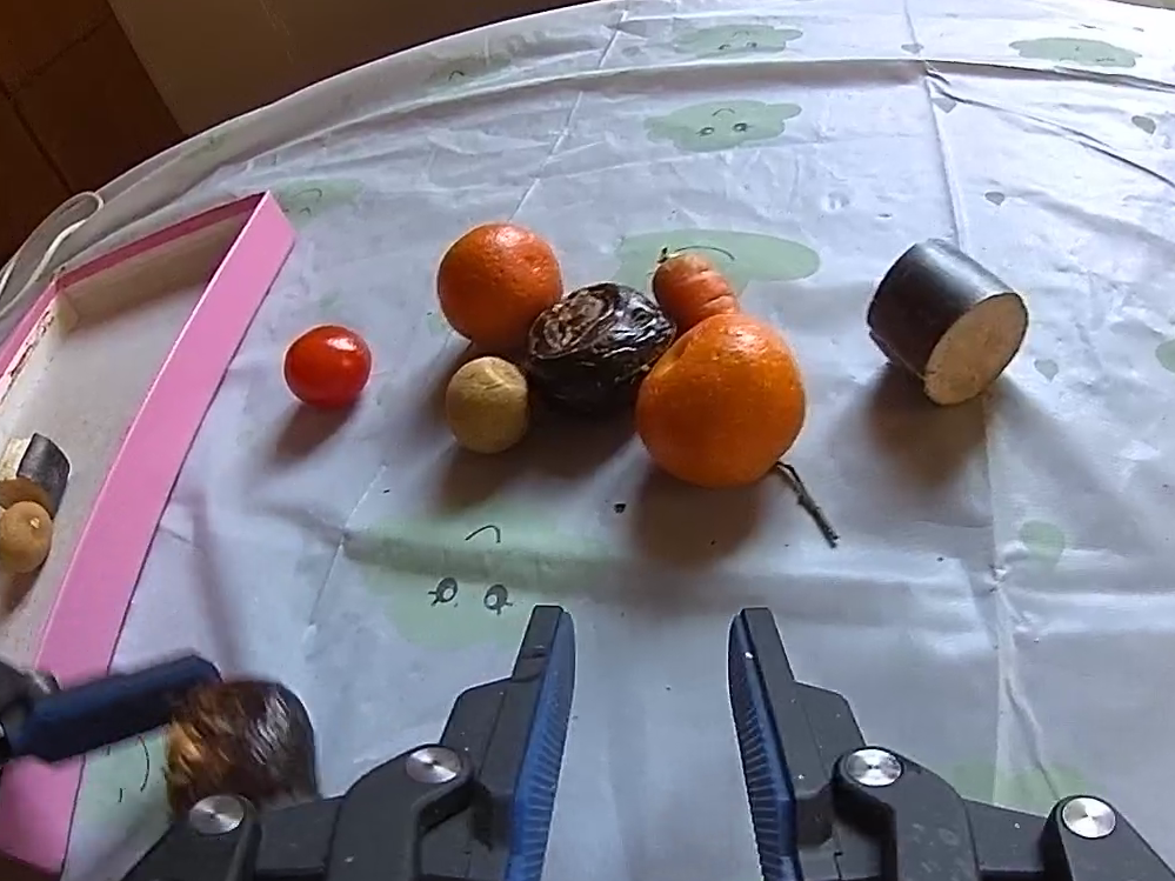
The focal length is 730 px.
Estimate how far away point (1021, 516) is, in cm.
15.0
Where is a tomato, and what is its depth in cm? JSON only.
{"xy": [329, 362], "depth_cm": 21.7}
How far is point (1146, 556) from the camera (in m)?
0.134
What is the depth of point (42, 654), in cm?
14.8
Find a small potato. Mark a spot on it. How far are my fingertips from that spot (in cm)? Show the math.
Where the fingertips would meet: pixel (654, 637), depth ~ 12.9 cm
Small potato: pixel (486, 399), depth ~ 18.3 cm
Ahead = object depth - fingertip depth = 18.3 - 12.9 = 5.4 cm
Right of the fingertips ~ -4.3 cm
Down from the fingertips ~ -4.6 cm
Distance = sqrt(ahead**2 + right**2 + down**2) = sqrt(5.4**2 + (-4.3)**2 + (-4.6)**2) = 8.3 cm
